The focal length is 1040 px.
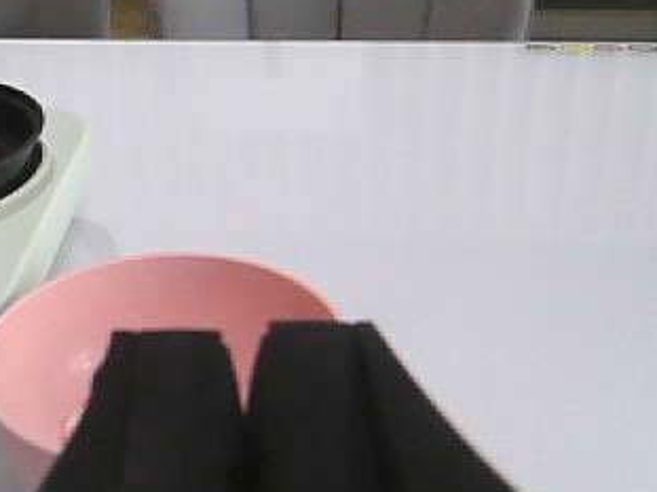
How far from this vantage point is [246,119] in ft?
2.38

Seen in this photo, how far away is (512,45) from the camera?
2.927 ft

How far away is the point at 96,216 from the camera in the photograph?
0.58m

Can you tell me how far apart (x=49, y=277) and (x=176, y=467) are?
17.73 inches

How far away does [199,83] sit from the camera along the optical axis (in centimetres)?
79.2

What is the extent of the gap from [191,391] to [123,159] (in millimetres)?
573

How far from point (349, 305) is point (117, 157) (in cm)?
22.5

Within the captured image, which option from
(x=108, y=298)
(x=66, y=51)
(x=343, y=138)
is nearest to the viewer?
(x=108, y=298)

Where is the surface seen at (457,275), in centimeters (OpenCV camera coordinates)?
(6.5, 1.4, 54.5)

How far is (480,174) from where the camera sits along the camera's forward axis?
658 mm

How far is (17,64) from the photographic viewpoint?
82.3 centimetres

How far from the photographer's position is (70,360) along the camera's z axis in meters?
0.40

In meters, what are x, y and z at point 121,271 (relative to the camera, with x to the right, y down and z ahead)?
(-0.084, 0.011, 0.419)

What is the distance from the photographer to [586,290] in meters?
0.54

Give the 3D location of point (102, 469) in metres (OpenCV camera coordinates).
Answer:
(-0.020, 0.019, 0.091)

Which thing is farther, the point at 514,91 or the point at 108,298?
the point at 514,91

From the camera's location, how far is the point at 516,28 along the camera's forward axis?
1.21 meters

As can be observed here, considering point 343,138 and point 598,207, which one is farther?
point 343,138

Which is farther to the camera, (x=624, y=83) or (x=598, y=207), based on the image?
(x=624, y=83)

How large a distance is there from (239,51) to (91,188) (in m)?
0.29

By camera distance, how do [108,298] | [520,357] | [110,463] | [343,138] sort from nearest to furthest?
[110,463] → [108,298] → [520,357] → [343,138]

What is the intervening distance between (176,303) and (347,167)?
25.6cm

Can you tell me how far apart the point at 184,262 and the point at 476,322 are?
0.15 meters
